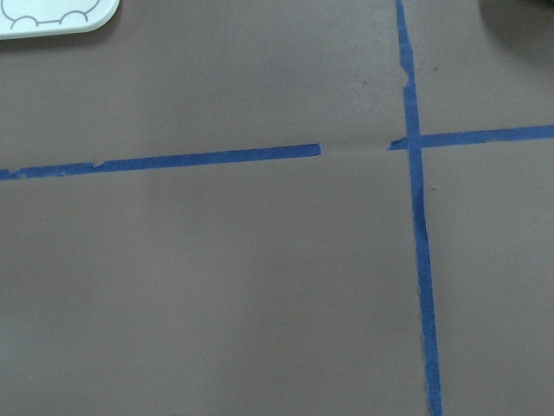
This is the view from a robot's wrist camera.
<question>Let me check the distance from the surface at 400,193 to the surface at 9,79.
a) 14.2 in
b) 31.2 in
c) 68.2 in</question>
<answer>a) 14.2 in</answer>
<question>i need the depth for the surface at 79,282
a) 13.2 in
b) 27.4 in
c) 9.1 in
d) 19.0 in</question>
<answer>a) 13.2 in</answer>
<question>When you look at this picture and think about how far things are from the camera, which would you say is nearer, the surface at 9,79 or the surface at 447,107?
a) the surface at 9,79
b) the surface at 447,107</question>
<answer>b) the surface at 447,107</answer>
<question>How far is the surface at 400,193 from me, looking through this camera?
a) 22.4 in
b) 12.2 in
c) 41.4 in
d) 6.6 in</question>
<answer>b) 12.2 in</answer>
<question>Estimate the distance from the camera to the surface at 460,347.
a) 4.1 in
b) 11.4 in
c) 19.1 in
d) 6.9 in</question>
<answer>b) 11.4 in</answer>
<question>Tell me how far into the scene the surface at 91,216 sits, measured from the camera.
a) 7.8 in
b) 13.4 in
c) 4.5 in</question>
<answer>b) 13.4 in</answer>
